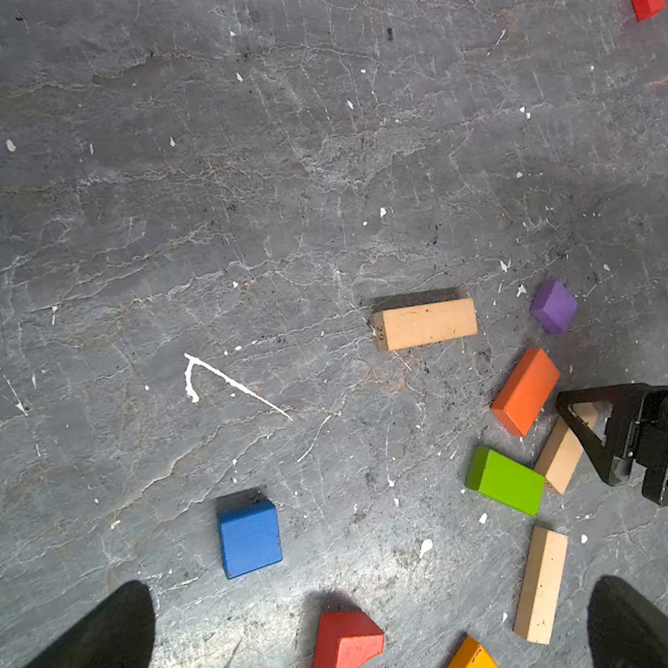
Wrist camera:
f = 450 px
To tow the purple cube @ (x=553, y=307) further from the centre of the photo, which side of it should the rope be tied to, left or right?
right

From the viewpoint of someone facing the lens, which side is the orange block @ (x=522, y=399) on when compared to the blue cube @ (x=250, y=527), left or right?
left

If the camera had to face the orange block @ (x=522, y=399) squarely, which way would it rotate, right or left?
right

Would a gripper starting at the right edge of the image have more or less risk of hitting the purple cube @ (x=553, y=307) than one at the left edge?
more

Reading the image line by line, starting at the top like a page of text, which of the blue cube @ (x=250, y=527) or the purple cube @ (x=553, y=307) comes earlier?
the purple cube

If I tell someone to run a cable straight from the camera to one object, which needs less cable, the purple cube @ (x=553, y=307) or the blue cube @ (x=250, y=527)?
the blue cube

